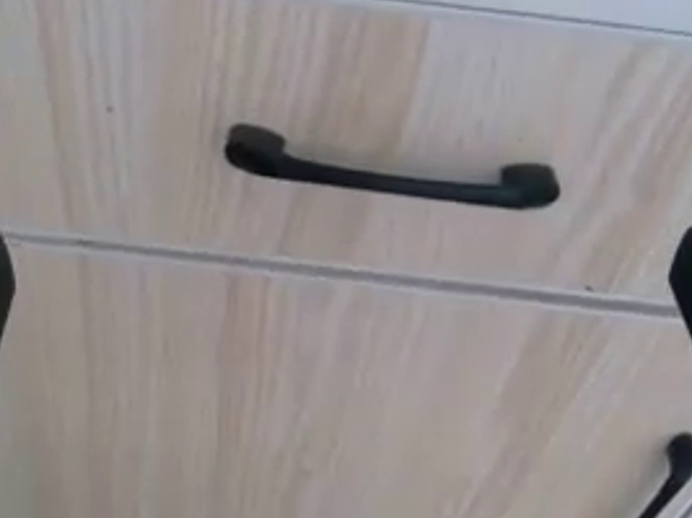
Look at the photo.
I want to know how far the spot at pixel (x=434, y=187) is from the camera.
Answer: 12.7 inches.
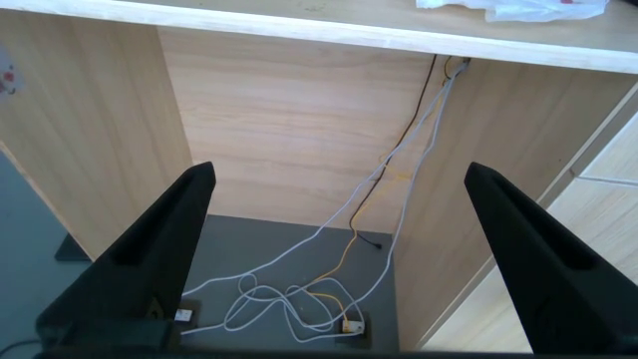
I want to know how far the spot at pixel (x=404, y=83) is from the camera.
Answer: 35.6 inches.
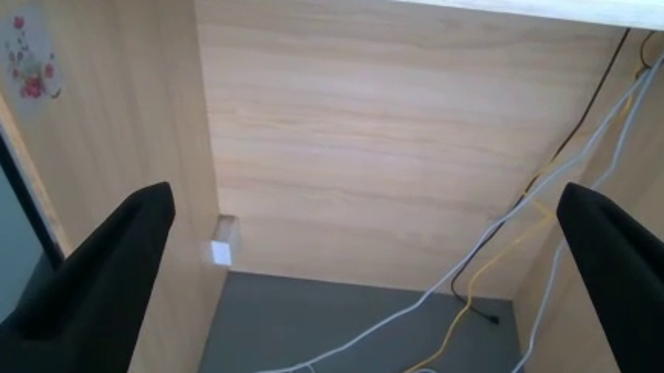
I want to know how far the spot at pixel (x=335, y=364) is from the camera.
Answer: 47.4 inches.
